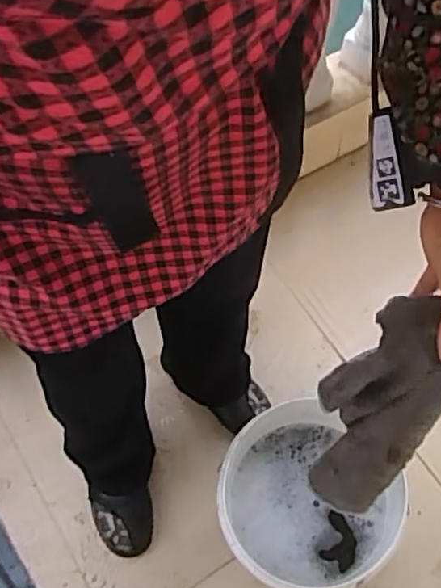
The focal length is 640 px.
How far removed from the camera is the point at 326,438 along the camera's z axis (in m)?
1.003

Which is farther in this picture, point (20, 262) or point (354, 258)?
point (354, 258)

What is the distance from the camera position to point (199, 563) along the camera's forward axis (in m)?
1.086

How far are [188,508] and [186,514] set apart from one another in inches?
0.41

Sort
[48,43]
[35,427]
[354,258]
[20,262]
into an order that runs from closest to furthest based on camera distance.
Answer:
1. [48,43]
2. [20,262]
3. [35,427]
4. [354,258]

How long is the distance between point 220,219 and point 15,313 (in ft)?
0.687

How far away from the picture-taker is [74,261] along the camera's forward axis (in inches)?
22.55

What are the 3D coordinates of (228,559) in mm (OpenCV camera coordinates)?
(16, 457, 1087)

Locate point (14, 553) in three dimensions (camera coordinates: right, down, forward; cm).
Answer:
(-34.9, 44.5, 111.1)

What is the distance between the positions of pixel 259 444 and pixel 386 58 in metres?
0.708

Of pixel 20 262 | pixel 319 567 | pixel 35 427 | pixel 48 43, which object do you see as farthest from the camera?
pixel 35 427

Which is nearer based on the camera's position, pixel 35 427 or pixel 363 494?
pixel 363 494

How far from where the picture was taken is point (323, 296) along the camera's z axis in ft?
4.374

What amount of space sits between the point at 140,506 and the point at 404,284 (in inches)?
26.95

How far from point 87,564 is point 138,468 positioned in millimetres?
178

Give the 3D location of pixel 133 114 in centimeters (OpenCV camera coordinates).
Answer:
(-3.5, -7.3, 26.7)

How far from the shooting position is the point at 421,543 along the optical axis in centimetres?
111.2

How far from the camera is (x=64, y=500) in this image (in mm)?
1150

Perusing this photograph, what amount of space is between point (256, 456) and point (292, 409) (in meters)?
0.098

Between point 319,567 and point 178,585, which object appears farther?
point 178,585

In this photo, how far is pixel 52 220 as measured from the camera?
1.678 feet

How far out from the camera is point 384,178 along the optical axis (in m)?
0.452

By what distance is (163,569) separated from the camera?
108.1 cm
